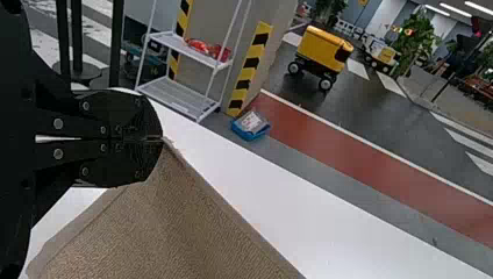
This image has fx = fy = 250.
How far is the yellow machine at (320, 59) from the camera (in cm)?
362.8
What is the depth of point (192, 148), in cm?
40.4
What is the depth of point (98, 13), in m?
3.217
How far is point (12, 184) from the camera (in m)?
0.095
